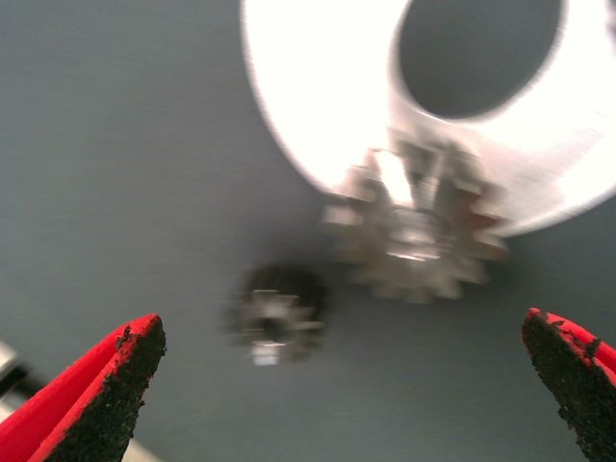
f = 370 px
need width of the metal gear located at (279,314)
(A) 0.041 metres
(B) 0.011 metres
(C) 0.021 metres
A
